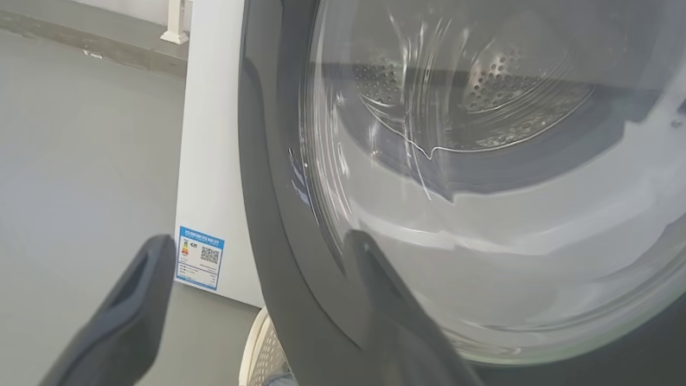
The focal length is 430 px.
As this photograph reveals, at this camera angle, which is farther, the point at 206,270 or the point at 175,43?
the point at 175,43

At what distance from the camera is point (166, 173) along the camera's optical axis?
838 mm

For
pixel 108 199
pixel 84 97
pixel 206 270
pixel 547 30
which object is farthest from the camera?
pixel 84 97

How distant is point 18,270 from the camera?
0.576m

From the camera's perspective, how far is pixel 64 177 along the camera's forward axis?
74.5 cm

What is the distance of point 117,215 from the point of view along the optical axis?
717mm

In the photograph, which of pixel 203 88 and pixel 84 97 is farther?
pixel 84 97

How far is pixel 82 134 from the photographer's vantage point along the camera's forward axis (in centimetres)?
85.3

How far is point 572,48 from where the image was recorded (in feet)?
1.423

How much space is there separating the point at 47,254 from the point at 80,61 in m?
0.720

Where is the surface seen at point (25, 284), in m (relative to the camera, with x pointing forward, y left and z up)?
(0.563, 0.456, -0.135)

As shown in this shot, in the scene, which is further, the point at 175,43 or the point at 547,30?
the point at 175,43

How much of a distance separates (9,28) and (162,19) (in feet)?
1.488

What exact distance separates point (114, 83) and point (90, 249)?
0.591 m

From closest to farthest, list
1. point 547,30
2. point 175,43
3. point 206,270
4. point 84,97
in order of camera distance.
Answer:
point 547,30 → point 206,270 → point 84,97 → point 175,43

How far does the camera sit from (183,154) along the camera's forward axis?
50.9 centimetres

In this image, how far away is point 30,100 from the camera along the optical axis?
0.890 metres

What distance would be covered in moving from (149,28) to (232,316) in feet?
3.199

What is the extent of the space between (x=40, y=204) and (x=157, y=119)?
376 mm

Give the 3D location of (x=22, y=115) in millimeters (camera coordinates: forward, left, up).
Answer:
(837, 700, 168)

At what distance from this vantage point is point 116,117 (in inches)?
37.10

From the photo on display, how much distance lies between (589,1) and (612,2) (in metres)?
0.018

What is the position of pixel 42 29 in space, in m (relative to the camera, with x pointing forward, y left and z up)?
(1.089, 0.855, 0.468)
